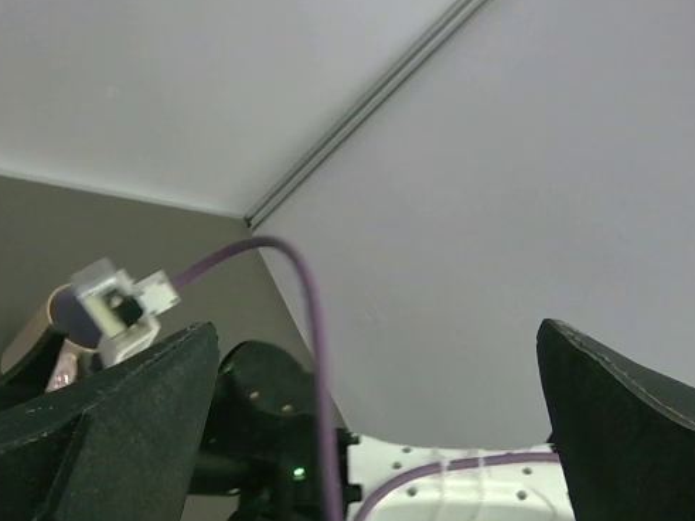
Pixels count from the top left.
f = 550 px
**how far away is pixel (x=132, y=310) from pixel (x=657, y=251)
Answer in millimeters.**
Approx. 713 millimeters.

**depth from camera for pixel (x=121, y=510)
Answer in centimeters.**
Approx. 10 centimeters.

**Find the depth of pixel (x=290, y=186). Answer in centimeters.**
Approx. 115 centimeters.

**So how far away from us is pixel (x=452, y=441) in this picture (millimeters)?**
Approx. 922 millimeters.

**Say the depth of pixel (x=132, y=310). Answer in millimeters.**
Approx. 326 millimeters.

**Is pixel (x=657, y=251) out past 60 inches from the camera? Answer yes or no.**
No.

